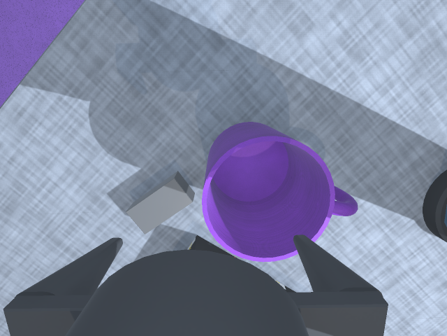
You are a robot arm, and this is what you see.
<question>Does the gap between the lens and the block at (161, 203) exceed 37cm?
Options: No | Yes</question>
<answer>No</answer>
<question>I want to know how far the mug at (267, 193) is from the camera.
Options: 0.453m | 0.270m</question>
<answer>0.270m</answer>
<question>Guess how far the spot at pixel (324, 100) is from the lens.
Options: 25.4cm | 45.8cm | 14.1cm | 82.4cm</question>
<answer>25.4cm</answer>
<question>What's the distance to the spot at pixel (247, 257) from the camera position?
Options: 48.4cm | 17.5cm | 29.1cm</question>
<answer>17.5cm</answer>
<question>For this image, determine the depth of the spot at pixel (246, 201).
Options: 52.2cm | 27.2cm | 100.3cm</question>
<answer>27.2cm</answer>
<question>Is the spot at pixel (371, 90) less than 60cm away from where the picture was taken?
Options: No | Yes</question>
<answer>Yes</answer>
